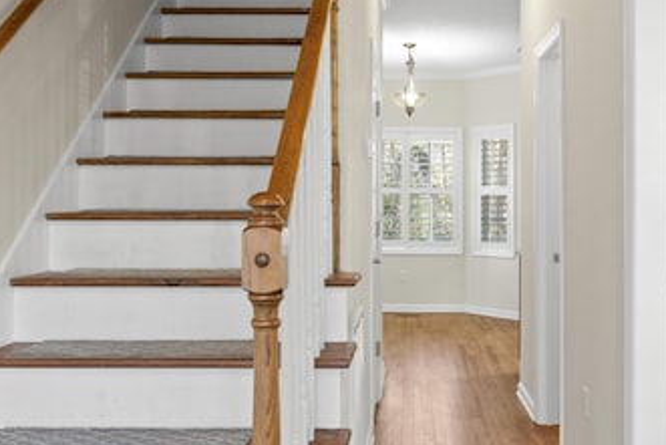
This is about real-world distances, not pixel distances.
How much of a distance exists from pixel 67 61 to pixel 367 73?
4.11 feet

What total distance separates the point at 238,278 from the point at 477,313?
6587mm

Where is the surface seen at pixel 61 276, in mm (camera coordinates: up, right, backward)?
(-165, -820, -2369)

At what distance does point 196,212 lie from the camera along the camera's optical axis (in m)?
2.63

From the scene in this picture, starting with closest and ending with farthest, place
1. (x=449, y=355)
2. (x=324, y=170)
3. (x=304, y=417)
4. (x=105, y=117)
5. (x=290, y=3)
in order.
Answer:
(x=304, y=417) < (x=324, y=170) < (x=105, y=117) < (x=290, y=3) < (x=449, y=355)

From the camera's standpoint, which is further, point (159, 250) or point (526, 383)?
point (526, 383)

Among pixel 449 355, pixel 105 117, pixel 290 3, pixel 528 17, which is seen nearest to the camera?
pixel 105 117

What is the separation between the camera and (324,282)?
2100mm

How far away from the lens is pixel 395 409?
461cm

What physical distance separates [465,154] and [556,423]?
4.88m

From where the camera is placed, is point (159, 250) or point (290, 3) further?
point (290, 3)

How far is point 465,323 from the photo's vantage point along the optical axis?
25.9ft

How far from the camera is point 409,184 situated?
883 cm

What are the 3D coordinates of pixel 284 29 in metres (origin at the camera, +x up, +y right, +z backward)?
(0.93, -0.22, -3.58)

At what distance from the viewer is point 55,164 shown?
2.68 meters

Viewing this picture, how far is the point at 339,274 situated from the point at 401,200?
262 inches

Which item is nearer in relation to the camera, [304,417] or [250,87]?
[304,417]

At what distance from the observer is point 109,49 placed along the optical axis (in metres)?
3.13

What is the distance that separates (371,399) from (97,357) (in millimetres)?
2014

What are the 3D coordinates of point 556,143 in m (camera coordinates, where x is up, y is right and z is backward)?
(0.47, 1.32, -4.26)

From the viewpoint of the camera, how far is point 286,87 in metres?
3.15

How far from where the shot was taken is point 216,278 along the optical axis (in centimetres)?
228

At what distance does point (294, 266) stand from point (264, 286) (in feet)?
0.91
